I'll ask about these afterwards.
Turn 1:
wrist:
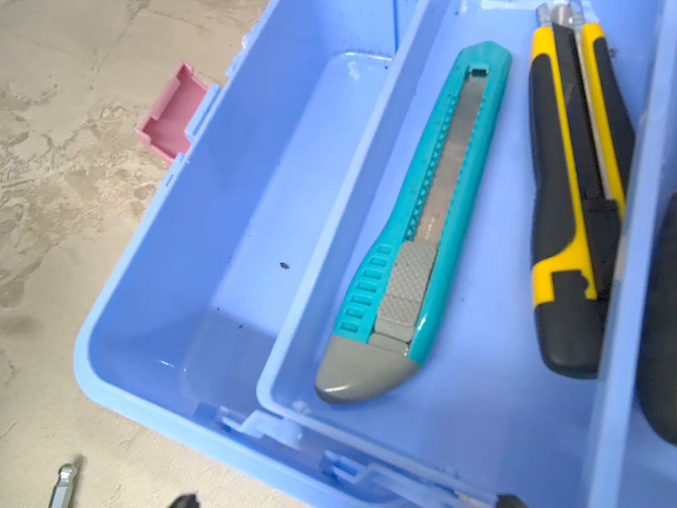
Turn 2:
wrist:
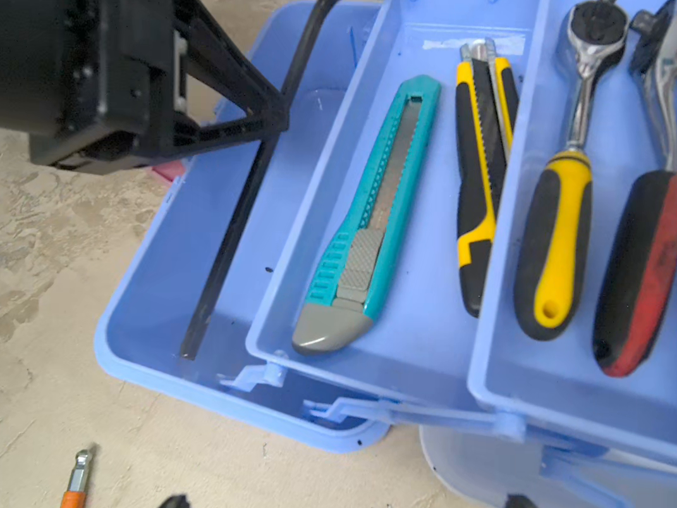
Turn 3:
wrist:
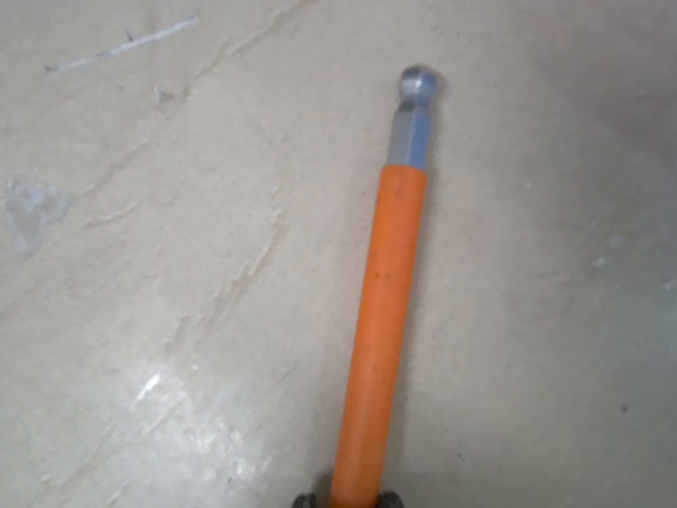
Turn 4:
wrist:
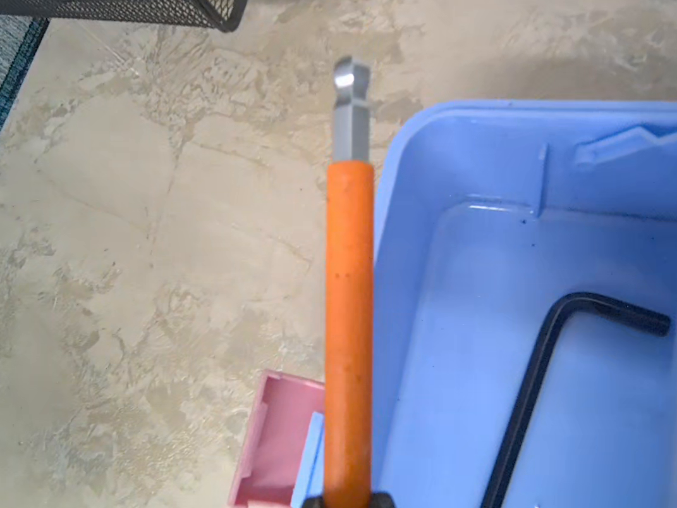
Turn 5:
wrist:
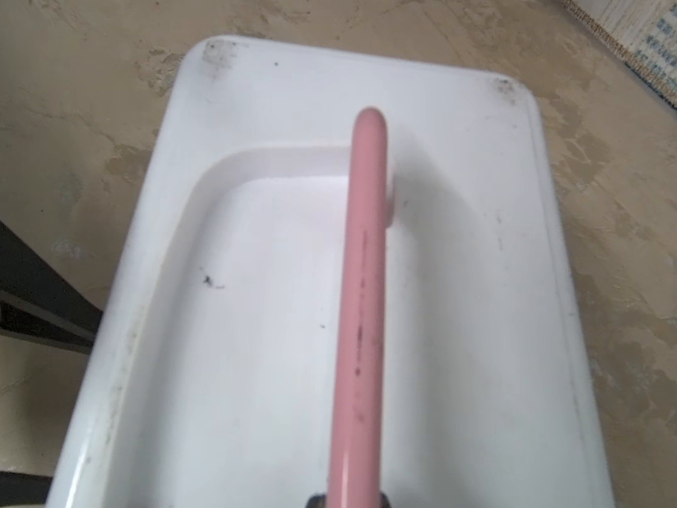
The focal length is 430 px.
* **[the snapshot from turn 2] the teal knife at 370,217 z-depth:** 0.20 metres
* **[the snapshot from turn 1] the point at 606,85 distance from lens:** 0.17 metres
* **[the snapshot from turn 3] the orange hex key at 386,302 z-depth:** 0.09 metres
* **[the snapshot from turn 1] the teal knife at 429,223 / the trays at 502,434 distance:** 0.07 metres
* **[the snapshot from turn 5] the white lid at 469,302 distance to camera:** 0.13 metres
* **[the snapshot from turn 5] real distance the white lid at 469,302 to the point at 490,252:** 0.02 metres
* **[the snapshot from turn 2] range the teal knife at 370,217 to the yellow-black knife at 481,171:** 0.05 metres
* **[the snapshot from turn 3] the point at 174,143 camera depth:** 0.11 metres
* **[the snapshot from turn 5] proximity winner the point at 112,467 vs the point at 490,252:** the point at 112,467
